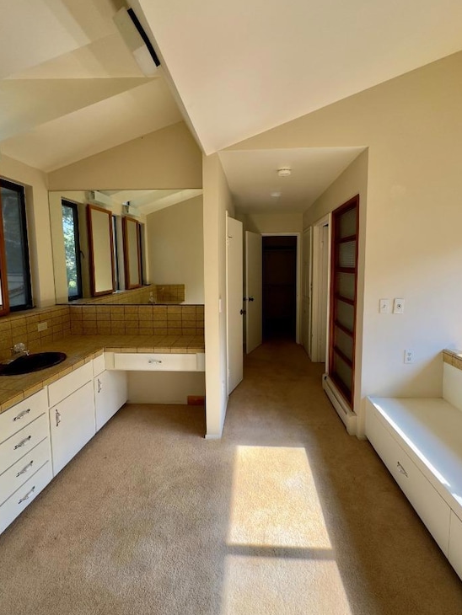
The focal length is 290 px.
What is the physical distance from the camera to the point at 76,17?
1274 millimetres

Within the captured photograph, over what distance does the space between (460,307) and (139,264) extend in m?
2.89

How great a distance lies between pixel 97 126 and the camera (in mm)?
2238

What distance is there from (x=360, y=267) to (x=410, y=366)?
0.87 m

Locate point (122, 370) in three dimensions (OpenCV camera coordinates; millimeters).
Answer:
(-972, 552, 2688)

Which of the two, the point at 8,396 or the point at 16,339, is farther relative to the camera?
the point at 16,339

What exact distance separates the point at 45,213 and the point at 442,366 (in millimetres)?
3648

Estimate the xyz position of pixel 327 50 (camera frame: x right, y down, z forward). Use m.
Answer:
(0.47, -1.25, 1.30)

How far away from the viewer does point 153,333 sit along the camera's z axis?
9.51 feet

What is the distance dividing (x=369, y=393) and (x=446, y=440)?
0.60m

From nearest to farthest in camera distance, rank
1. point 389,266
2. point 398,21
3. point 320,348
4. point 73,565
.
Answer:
point 398,21, point 73,565, point 389,266, point 320,348

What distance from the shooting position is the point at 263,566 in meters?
1.45

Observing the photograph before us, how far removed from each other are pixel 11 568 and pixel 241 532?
1119mm

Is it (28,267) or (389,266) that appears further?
(28,267)

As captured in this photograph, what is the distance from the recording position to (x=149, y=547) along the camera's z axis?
1.58m

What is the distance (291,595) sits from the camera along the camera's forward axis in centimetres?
133

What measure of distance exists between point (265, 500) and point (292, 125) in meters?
2.53

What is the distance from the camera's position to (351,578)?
1.38m

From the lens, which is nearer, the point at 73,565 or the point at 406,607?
the point at 406,607

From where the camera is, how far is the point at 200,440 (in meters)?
2.46

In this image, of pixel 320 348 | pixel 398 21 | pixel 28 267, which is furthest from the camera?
pixel 320 348

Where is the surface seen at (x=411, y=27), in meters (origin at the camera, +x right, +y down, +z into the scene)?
(0.93, -1.44, 1.35)

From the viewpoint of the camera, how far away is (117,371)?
9.27ft
